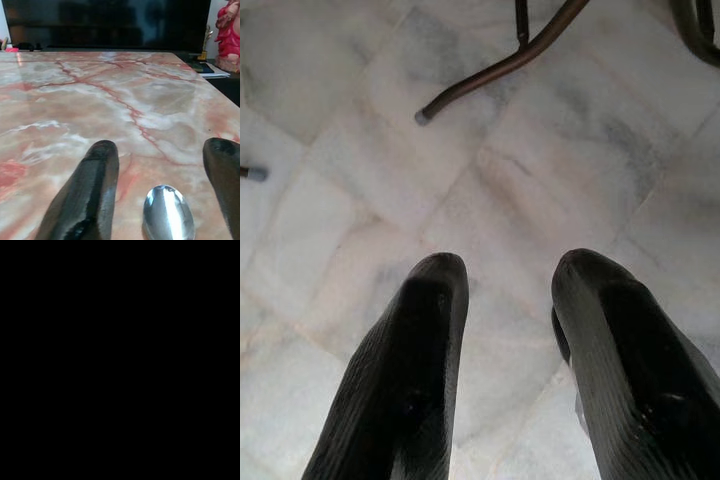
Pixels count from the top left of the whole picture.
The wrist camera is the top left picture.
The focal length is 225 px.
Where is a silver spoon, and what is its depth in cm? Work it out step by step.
Position in the image: (168, 220)
Edge pixels: (142, 226), (194, 226)
Size in the image = 194 - 142 = 52 px
Actual size ≈ 3.9 cm
Distance = focal length * actual size / size in the image = 225 * 3.9 / 52 = 16.9 cm
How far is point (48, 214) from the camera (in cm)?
6.2
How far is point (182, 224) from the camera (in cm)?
16.7
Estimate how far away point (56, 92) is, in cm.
42.6
